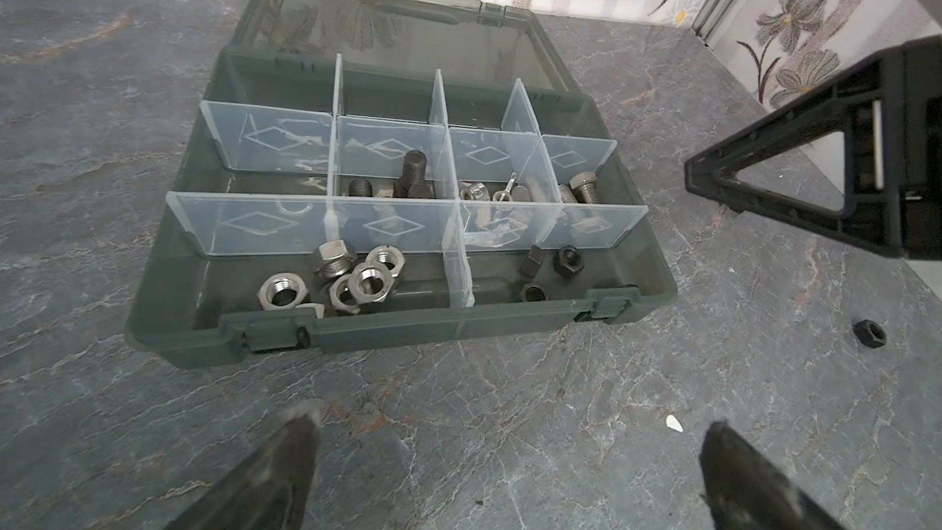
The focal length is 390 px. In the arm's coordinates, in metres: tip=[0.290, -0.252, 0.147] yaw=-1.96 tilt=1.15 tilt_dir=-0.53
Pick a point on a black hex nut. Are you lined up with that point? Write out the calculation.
Black hex nut: pixel (536, 256)
Spot straight below the gripper: (423, 495)
Gap right in the picture ≈ 0.062 m
Gap up in the picture ≈ 0.133 m
Picture right, in the arm's axes = (cos(yaw), sin(yaw)) = (cos(-1.96), sin(-1.96)) = (-0.379, -0.925)
Picture up, in the arm's axes = (-sin(yaw), cos(yaw)) = (0.925, -0.379)
Move = gap right × picture right + gap up × picture up = 0.062 × (-0.379, -0.925) + 0.133 × (0.925, -0.379) = (0.100, -0.108) m
New position = tip + move = (0.290, -0.252) + (0.100, -0.108) = (0.390, -0.360) m
Length of the move = √(0.100² + (-0.108)²) = 0.147 m
Lined up (within 0.02 m)? 0.147 ≥ 0.02, so no
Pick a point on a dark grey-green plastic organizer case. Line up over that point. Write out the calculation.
Dark grey-green plastic organizer case: pixel (363, 68)
Spot straight below the gripper: (423, 495)
Gap right in the picture ≈ -0.083 m
Gap up in the picture ≈ 0.255 m
Picture right, in the arm's axes = (cos(yaw), sin(yaw)) = (cos(-1.96), sin(-1.96)) = (-0.379, -0.925)
Picture up, in the arm's axes = (-sin(yaw), cos(yaw)) = (0.925, -0.379)
Move = gap right × picture right + gap up × picture up = -0.083 × (-0.379, -0.925) + 0.255 × (0.925, -0.379) = (0.267, -0.020) m
New position = tip + move = (0.290, -0.252) + (0.267, -0.020) = (0.557, -0.272) m
Length of the move = √(0.267² + (-0.020)²) = 0.268 m
Lined up before the move (within 0.02 m)? 0.268 ≥ 0.02, so no
